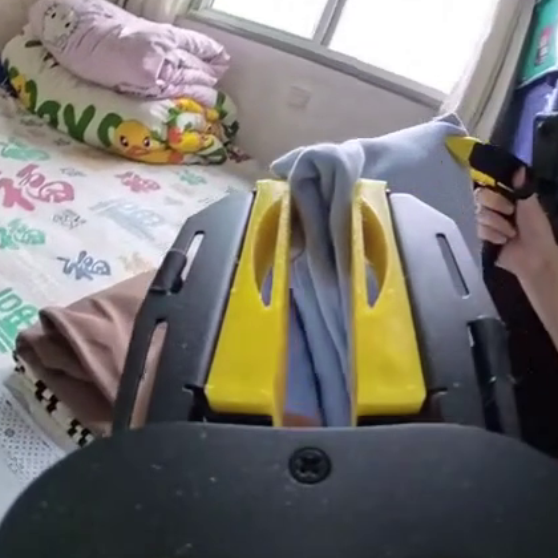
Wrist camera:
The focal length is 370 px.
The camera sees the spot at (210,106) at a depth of 121.4 centimeters.
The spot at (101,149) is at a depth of 103.0 centimeters.
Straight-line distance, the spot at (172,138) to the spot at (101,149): 22.4 centimeters.
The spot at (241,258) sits 9.4 centimeters from the camera.
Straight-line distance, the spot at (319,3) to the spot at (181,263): 172.8 centimeters.
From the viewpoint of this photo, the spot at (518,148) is 86.9 centimeters away.
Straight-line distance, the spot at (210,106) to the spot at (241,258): 129.0 centimeters.
